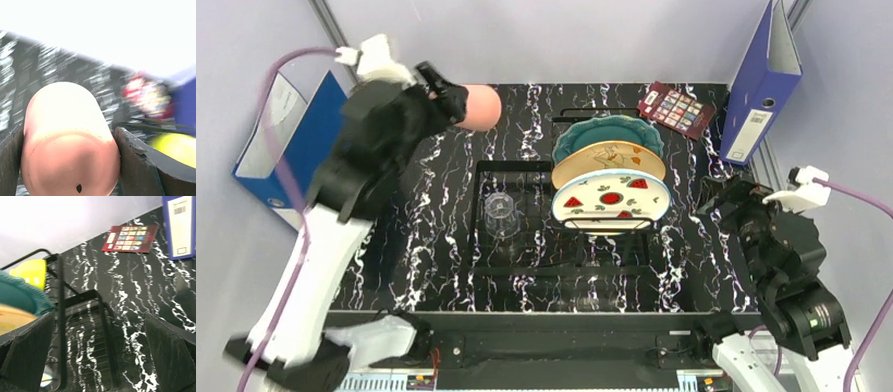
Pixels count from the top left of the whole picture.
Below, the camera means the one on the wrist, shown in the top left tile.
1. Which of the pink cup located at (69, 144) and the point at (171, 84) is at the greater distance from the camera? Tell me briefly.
The point at (171, 84), I'd say.
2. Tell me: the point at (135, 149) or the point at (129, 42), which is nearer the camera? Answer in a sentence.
I'd say the point at (135, 149).
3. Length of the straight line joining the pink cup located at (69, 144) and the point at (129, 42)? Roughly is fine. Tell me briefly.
Around 663 mm.
